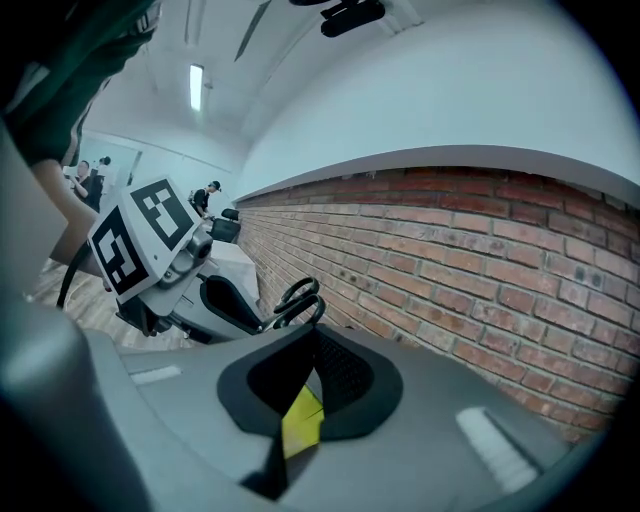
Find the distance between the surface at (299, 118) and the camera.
About 46.8 inches.
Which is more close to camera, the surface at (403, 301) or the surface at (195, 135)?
The surface at (403, 301).
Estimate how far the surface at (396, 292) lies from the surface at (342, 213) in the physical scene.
About 17.6 inches.
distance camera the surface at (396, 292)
About 18.5 inches.
